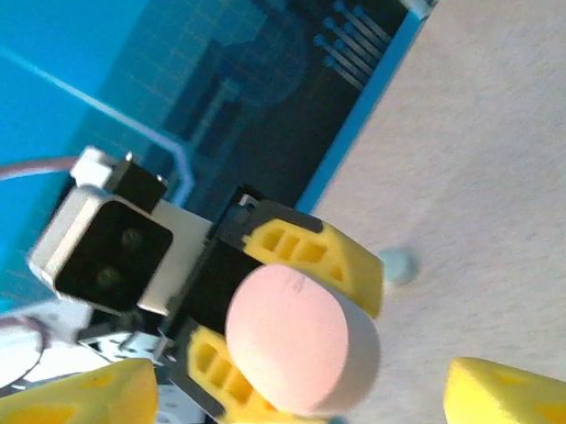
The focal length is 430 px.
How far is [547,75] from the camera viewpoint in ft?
1.695

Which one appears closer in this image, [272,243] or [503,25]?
[272,243]

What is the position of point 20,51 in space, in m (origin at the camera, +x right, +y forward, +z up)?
(-0.379, 0.630, 0.233)

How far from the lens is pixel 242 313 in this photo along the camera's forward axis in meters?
0.155

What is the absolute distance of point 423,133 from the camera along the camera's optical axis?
65.3 cm

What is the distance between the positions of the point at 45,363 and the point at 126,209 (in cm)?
24.4

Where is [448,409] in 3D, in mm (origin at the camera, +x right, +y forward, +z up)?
(36, 90, -42)

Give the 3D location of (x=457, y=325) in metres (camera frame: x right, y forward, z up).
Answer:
(0.191, 0.462, -0.125)

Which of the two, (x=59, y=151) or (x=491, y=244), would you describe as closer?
(x=491, y=244)

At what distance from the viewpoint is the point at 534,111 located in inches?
20.03

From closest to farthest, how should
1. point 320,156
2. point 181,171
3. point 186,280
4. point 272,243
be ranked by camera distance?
point 272,243 < point 186,280 < point 181,171 < point 320,156

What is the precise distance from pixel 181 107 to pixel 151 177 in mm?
590

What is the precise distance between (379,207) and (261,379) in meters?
0.543

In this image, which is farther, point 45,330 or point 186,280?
point 45,330

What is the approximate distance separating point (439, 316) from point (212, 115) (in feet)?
1.657

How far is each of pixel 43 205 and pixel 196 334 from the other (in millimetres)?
622

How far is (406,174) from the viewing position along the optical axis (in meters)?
0.643

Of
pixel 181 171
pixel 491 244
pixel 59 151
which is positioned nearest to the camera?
pixel 491 244

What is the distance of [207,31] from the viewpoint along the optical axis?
72.7 centimetres

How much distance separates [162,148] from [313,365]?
2.211ft

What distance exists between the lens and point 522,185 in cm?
47.8

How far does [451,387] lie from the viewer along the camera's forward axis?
0.088 m

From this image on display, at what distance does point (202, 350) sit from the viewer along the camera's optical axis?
0.175 metres
